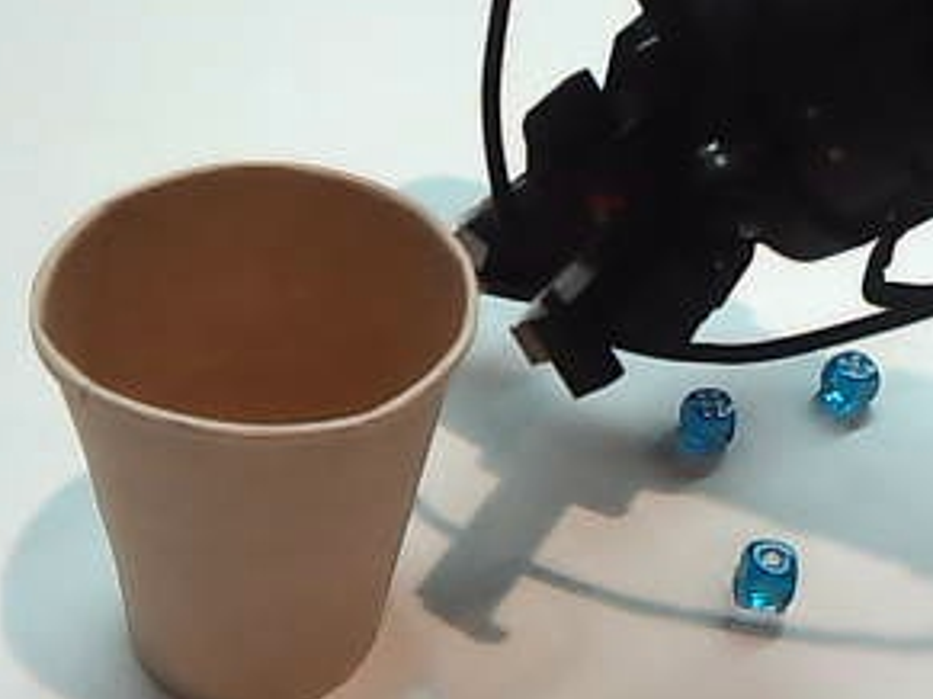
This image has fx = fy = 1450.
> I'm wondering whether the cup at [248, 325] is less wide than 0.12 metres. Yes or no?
yes
